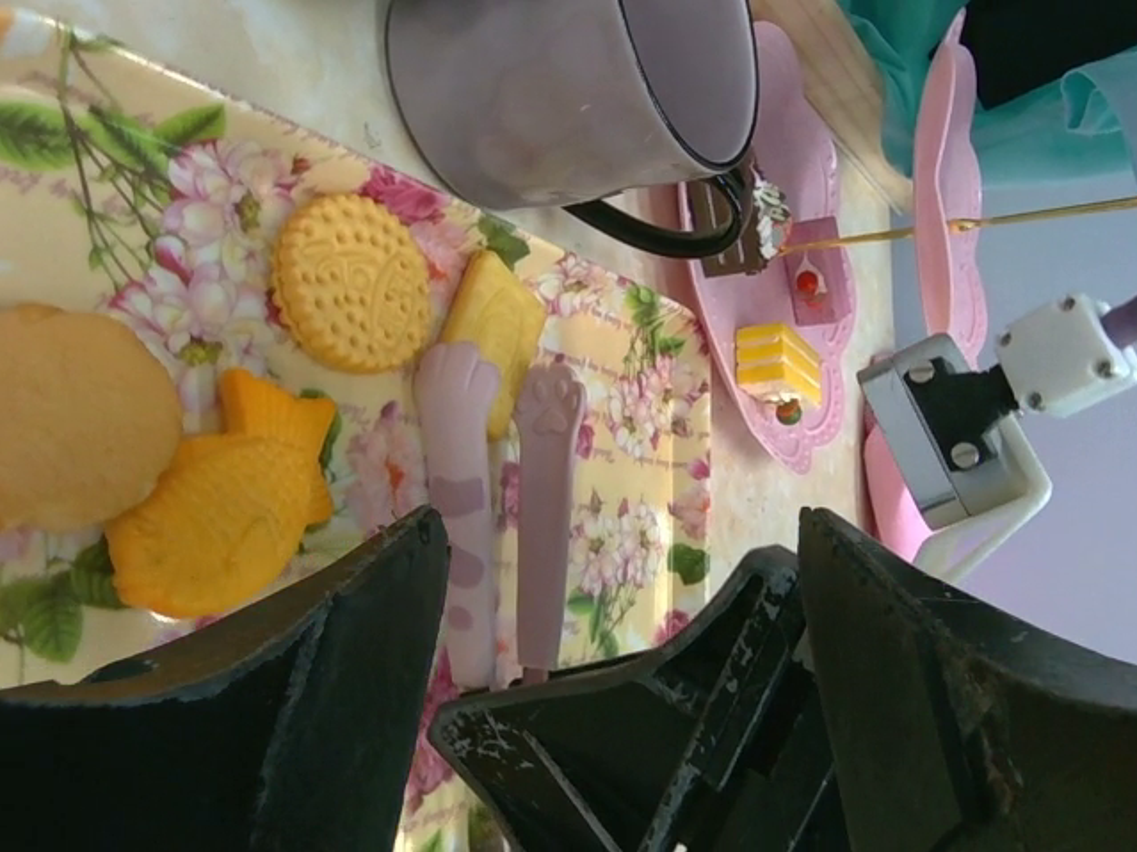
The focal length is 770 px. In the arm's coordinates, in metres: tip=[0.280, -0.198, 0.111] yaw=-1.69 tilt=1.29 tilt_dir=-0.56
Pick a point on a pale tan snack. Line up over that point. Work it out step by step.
Pale tan snack: pixel (50, 395)
Going straight down, the gripper lands at: (324, 537)
Offset right in the picture ≈ -0.071 m
Offset up in the picture ≈ 0.023 m
Picture right, in the arm's axes = (cos(yaw), sin(yaw)) = (cos(-1.69), sin(-1.69)) = (-0.119, -0.993)
Picture up, in the arm's axes = (-sin(yaw), cos(yaw)) = (0.993, -0.119)
Move = offset right × picture right + offset up × picture up = -0.071 × (-0.119, -0.993) + 0.023 × (0.993, -0.119) = (0.031, 0.068) m
Target = tip + move = (0.280, -0.198) + (0.031, 0.068) = (0.311, -0.130) m
Length of the move = √(0.031² + 0.068²) = 0.075 m
Lined up before moving (within 0.02 m)? 0.075 ≥ 0.02, so no
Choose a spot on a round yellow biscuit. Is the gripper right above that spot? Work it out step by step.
Round yellow biscuit: pixel (349, 262)
Going straight down, the gripper lands at: (324, 537)
Offset right in the picture ≈ -0.007 m, ignoring height (the point only appears right of the landing spot because of the viewpoint)
Offset up in the picture ≈ 0.072 m
Picture right, in the arm's axes = (cos(yaw), sin(yaw)) = (cos(-1.69), sin(-1.69)) = (-0.119, -0.993)
Picture up, in the arm's axes = (-sin(yaw), cos(yaw)) = (0.993, -0.119)
Move = offset right × picture right + offset up × picture up = -0.007 × (-0.119, -0.993) + 0.072 × (0.993, -0.119) = (0.072, -0.002) m
Target = tip + move = (0.280, -0.198) + (0.072, -0.002) = (0.352, -0.200) m
Length of the move = √(0.072² + (-0.002)²) = 0.072 m
Lined up (within 0.02 m)? 0.072 ≥ 0.02, so no
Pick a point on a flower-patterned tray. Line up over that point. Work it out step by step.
Flower-patterned tray: pixel (91, 187)
Going straight down, the gripper lands at: (324, 537)
Offset right in the picture ≈ -0.065 m
Offset up in the picture ≈ 0.071 m
Picture right, in the arm's axes = (cos(yaw), sin(yaw)) = (cos(-1.69), sin(-1.69)) = (-0.119, -0.993)
Picture up, in the arm's axes = (-sin(yaw), cos(yaw)) = (0.993, -0.119)
Move = offset right × picture right + offset up × picture up = -0.065 × (-0.119, -0.993) + 0.071 × (0.993, -0.119) = (0.078, 0.056) m
Target = tip + move = (0.280, -0.198) + (0.078, 0.056) = (0.358, -0.142) m
Length of the move = √(0.078² + 0.056²) = 0.096 m
Lined up before moving (within 0.02 m)? 0.096 ≥ 0.02, so no
